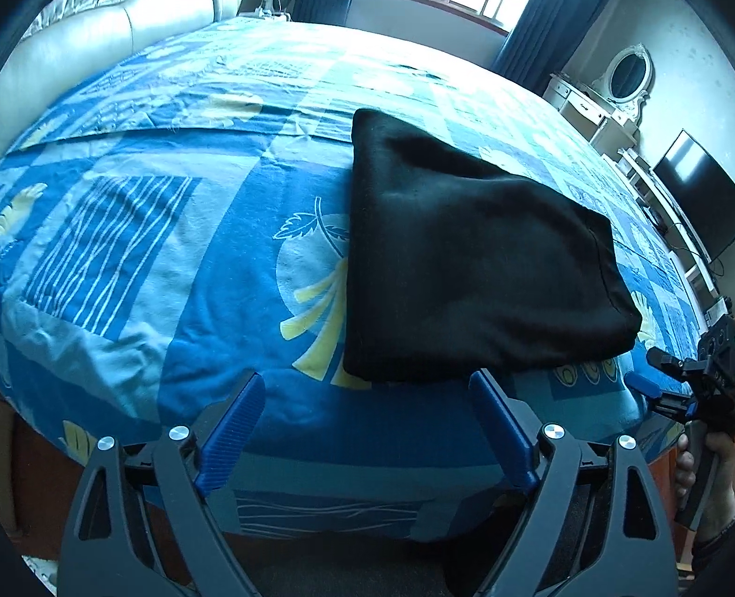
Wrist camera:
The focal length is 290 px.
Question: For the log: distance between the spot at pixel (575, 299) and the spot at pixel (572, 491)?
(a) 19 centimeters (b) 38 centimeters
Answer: (a)

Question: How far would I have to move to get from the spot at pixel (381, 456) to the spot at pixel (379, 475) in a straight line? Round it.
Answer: 1 centimeter

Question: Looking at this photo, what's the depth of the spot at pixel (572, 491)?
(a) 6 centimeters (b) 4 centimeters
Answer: (b)

